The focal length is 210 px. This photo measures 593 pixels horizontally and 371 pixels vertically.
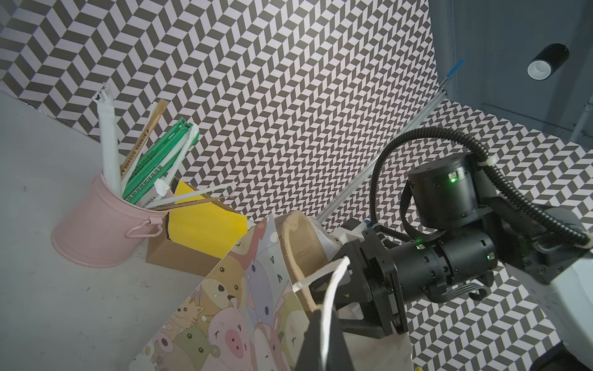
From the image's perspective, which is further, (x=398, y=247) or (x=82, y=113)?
(x=82, y=113)

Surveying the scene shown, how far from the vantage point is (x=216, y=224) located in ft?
1.702

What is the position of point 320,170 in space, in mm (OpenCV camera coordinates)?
(9, -126, 865)

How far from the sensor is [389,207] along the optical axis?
868 millimetres

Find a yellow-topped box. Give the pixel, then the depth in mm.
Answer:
[205,225], 486 mm

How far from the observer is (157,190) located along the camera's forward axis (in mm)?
230

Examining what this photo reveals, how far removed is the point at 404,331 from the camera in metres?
0.225

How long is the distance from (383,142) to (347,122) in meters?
0.248

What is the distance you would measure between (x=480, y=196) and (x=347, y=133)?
670 mm

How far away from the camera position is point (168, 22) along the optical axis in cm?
44.0

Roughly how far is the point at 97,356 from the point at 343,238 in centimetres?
32.2

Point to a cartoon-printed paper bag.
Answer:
(240, 321)

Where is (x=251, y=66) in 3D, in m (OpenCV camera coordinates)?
(-0.180, -0.343, 0.551)

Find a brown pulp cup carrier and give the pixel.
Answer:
[298, 244]

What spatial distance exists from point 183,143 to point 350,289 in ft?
1.161

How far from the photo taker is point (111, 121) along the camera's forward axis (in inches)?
9.77

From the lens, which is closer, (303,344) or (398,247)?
(303,344)

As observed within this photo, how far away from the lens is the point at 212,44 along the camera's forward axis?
490 mm

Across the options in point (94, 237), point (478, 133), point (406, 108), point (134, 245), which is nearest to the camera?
point (94, 237)

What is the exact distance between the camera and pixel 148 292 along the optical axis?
13.06 inches
